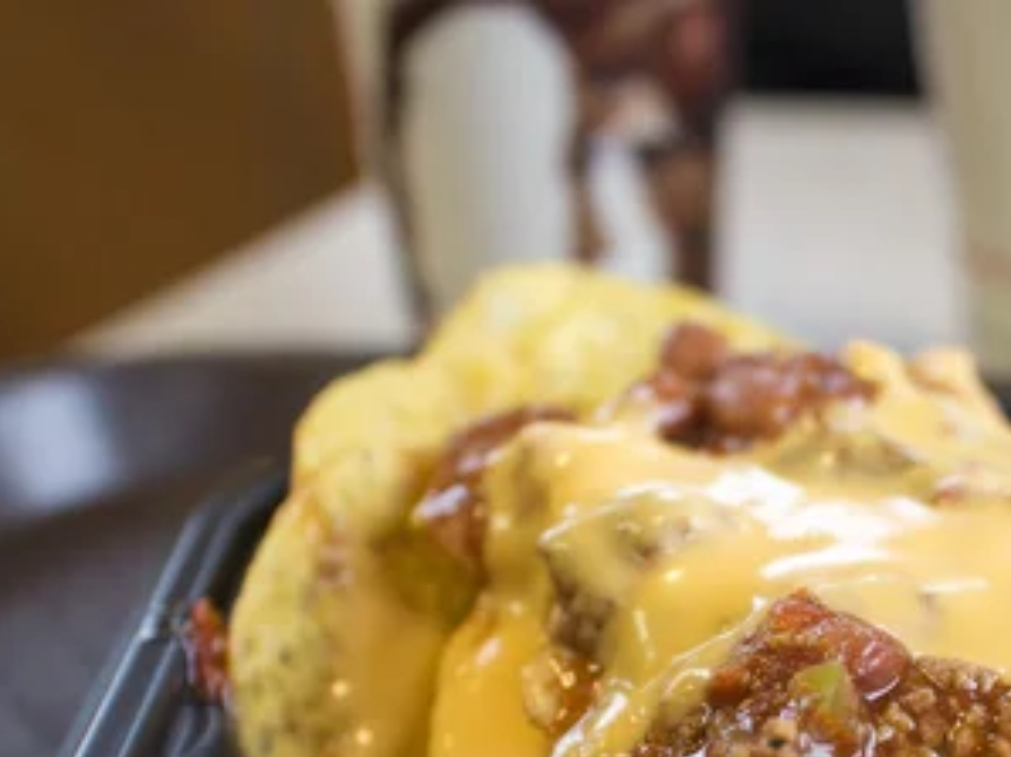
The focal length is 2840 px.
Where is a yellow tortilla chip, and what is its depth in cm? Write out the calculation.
Pixel: (385, 476)
Opposite edges: (242, 721), (595, 273)
Apparent size = √((595 − 242)² + (721 − 273)²) = 570 px
Real size ≈ 5.4 cm
Depth = focal length × real size / apparent size = 2840 × 5.4 / 570 = 26.9 cm
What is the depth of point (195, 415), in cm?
35.4
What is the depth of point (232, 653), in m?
0.253
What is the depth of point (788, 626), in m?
0.229
